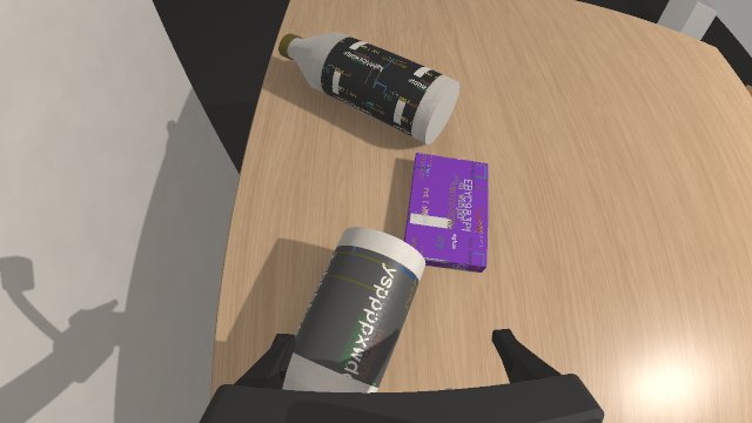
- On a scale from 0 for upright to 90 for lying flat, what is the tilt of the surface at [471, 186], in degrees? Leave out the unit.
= 90
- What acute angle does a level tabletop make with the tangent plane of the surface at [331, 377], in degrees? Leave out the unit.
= 9
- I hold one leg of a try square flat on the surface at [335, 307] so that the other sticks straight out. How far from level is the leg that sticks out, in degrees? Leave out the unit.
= 72
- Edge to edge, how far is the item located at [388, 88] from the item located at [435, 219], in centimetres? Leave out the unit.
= 1
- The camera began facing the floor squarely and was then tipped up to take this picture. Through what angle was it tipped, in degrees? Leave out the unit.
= 28
